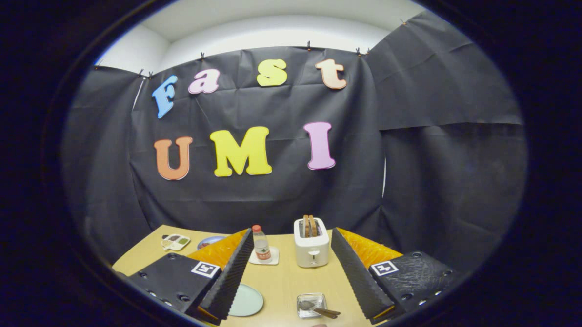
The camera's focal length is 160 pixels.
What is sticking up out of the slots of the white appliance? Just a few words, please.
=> Slices of brown bread or toast
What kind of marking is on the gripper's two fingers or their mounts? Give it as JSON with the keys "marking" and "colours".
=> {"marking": "square fiducial-style tags", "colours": ["black", "white"]}
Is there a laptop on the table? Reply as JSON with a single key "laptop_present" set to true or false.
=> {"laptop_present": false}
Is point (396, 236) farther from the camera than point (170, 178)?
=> No.
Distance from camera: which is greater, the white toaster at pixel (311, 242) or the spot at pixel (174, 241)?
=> The spot at pixel (174, 241).
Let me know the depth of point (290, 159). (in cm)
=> 87.5 cm.
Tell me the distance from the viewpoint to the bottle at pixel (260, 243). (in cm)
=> 48.9 cm.
